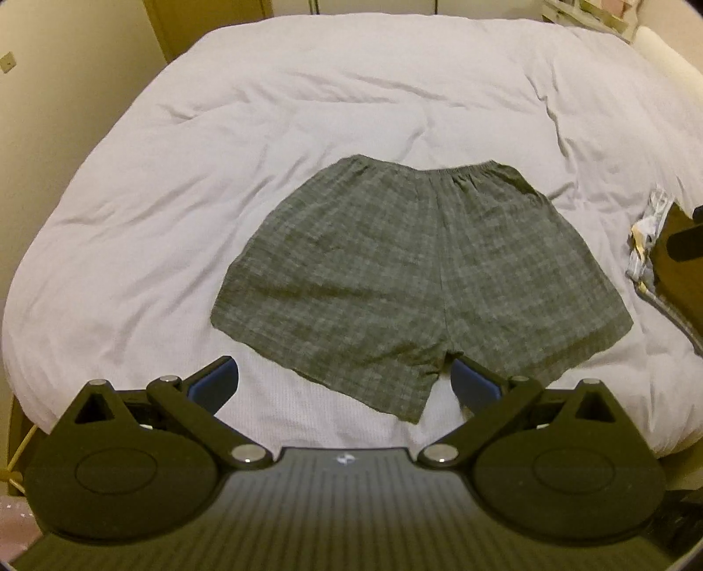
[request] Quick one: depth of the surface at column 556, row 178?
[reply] 46.8 cm
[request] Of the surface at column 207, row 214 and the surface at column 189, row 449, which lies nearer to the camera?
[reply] the surface at column 189, row 449
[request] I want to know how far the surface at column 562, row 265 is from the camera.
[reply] 37.7 cm
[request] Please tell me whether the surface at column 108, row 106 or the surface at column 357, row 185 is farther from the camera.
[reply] the surface at column 108, row 106
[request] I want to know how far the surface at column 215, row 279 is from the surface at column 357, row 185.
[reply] 24.4 cm
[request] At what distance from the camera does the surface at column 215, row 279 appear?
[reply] 40.6 cm
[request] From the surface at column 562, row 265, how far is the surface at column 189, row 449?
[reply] 46.2 cm
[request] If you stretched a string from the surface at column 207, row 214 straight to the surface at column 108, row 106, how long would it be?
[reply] 211.9 cm
